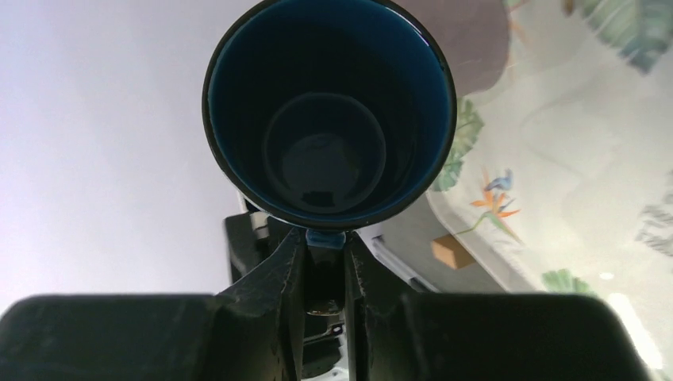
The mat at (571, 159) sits 23 centimeters from the camera.
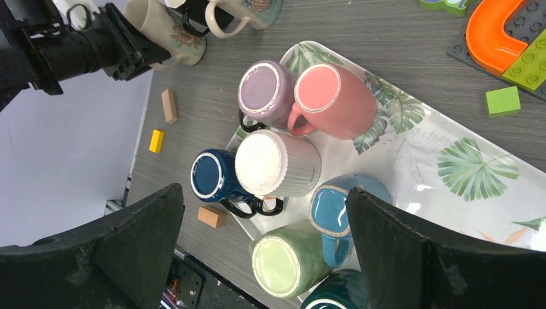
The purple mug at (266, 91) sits 37 centimeters from the camera.
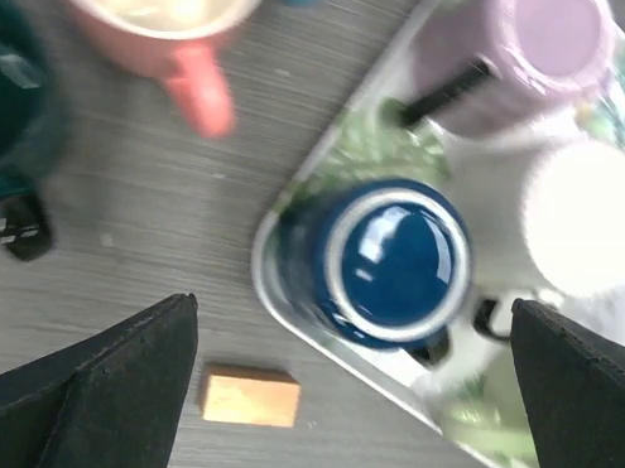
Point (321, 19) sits 33 centimeters from the camera.
